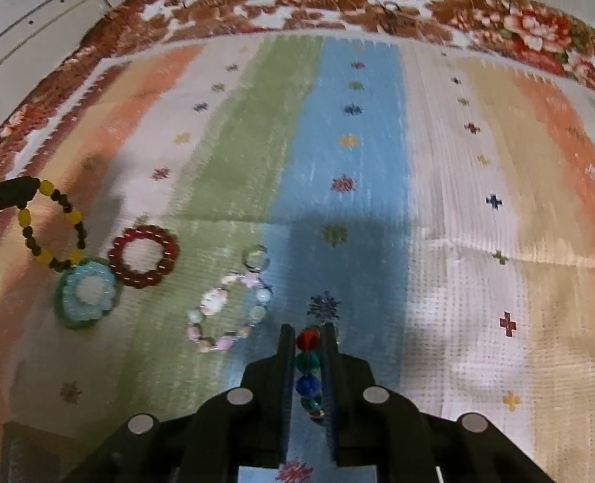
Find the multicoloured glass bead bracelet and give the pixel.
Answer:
(308, 364)

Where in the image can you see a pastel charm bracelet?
[228, 312]

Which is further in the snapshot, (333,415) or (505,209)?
(505,209)

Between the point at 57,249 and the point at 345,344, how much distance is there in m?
0.315

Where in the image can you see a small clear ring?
(256,257)

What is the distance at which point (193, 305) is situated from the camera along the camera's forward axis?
9.14 inches

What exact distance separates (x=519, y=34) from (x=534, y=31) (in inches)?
1.95

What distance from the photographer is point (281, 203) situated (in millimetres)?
277

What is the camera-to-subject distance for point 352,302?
8.71 inches

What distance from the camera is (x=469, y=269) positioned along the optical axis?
222mm

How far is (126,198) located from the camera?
306 mm

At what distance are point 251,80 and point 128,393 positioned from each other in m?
0.404

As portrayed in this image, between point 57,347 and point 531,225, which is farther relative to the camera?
point 531,225

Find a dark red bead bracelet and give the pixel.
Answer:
(144, 256)

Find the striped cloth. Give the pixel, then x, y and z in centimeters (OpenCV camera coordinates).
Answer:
(464,233), at (13.9, -0.8, 24.0)

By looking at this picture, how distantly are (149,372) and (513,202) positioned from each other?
34.7 centimetres

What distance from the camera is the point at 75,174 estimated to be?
1.141ft

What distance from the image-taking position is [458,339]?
0.195 meters

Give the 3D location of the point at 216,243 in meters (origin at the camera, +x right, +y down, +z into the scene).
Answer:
(-0.068, 0.001, 0.261)

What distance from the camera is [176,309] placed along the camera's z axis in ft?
0.759

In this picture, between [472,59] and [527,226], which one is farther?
[472,59]

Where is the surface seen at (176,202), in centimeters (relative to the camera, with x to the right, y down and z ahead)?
(-11.7, -3.8, 29.2)
